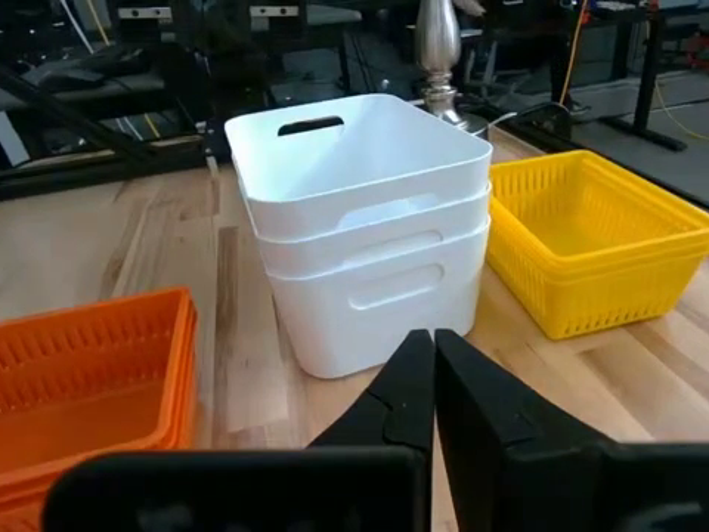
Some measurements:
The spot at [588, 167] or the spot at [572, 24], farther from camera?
spot at [572, 24]

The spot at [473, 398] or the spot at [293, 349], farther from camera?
spot at [293, 349]

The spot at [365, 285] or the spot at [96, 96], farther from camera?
spot at [96, 96]

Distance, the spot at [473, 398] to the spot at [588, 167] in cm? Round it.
38

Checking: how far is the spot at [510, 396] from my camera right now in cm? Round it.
7

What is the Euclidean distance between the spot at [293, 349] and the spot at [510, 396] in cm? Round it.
28

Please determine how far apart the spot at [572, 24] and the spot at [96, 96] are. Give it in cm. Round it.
244

